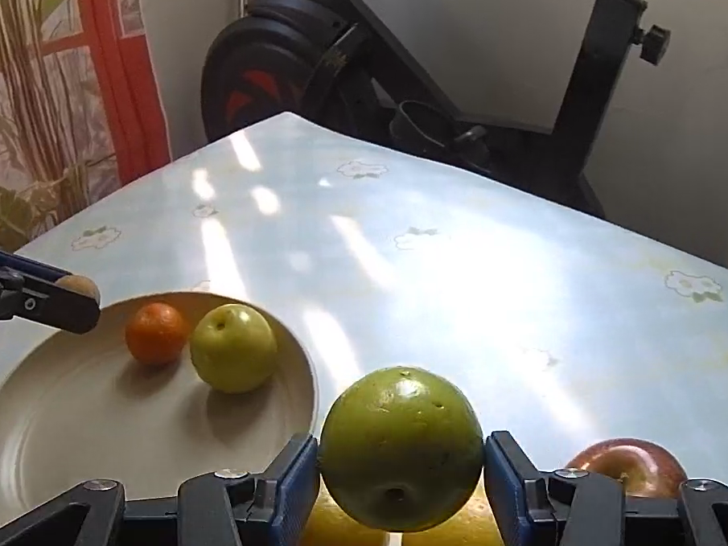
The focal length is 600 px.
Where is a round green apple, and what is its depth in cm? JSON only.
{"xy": [230, 345], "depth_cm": 30.3}
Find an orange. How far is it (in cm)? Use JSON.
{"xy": [158, 330], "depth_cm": 33.0}
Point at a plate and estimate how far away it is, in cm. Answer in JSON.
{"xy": [78, 413], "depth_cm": 30.9}
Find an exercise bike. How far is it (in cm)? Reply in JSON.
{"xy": [310, 51], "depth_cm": 95.5}
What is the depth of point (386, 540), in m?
0.237
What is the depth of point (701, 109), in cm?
92.1
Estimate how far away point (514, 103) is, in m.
1.129
